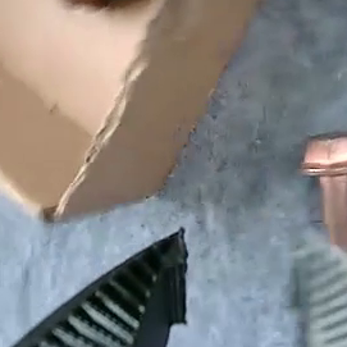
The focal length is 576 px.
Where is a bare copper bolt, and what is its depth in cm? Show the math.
Position in the image: (334, 182)
Opposite edges: (328, 233), (333, 137)
Apparent size = √((333 - 328)² + (233 - 137)²) = 96 px
Actual size ≈ 2.6 cm
Depth = focal length · actual size / apparent size = 576 · 2.6 / 96 = 15.6 cm
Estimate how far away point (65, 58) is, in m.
0.198
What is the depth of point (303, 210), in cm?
16.4
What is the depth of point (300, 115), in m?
0.162
